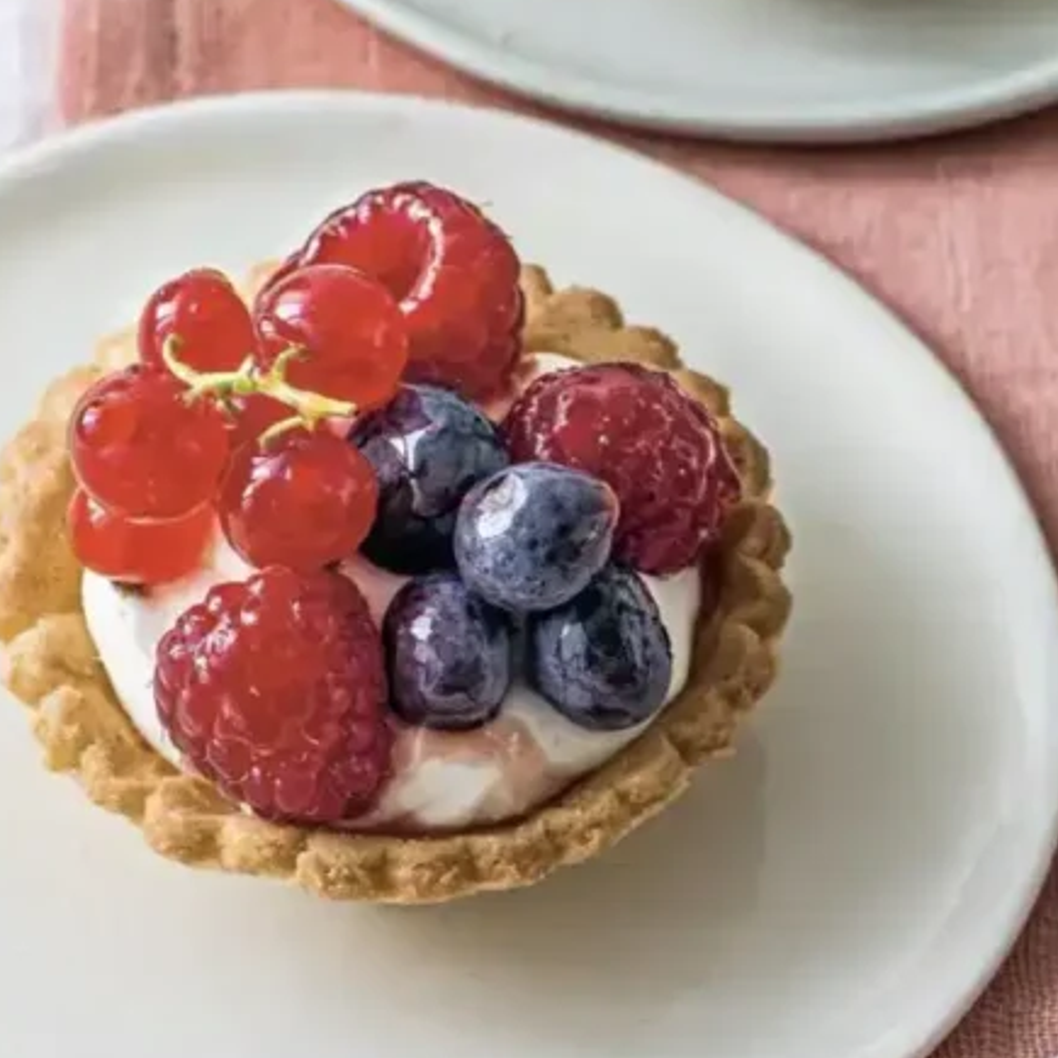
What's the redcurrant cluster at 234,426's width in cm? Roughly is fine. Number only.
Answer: 4
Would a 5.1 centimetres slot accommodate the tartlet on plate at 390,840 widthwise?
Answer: Nope
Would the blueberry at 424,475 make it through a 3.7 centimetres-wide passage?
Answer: Yep
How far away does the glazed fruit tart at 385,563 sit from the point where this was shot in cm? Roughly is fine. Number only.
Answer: 38
